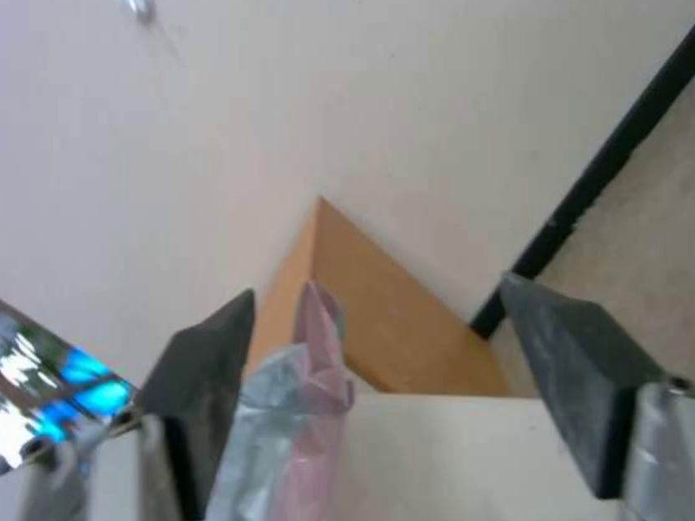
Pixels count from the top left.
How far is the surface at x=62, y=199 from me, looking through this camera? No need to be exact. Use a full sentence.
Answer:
The z-distance from the camera to the surface at x=62, y=199 is 76 cm.
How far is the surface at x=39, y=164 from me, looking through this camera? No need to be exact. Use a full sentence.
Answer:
The z-distance from the camera to the surface at x=39, y=164 is 74 cm.
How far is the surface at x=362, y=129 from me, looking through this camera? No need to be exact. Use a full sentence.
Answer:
The z-distance from the camera to the surface at x=362, y=129 is 73 cm.
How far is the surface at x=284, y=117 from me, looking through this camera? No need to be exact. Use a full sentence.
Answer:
The z-distance from the camera to the surface at x=284, y=117 is 72 cm.
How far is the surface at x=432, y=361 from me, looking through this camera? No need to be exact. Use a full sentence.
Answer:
The z-distance from the camera to the surface at x=432, y=361 is 62 cm.
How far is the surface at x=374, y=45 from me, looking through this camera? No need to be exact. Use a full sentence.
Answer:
The z-distance from the camera to the surface at x=374, y=45 is 68 cm.
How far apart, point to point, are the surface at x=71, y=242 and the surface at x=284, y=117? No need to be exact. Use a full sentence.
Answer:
The direct distance between the surface at x=71, y=242 and the surface at x=284, y=117 works out to 47 cm.
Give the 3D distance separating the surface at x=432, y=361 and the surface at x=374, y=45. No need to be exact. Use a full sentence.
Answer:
A straight line from the surface at x=432, y=361 to the surface at x=374, y=45 would be 40 cm long.
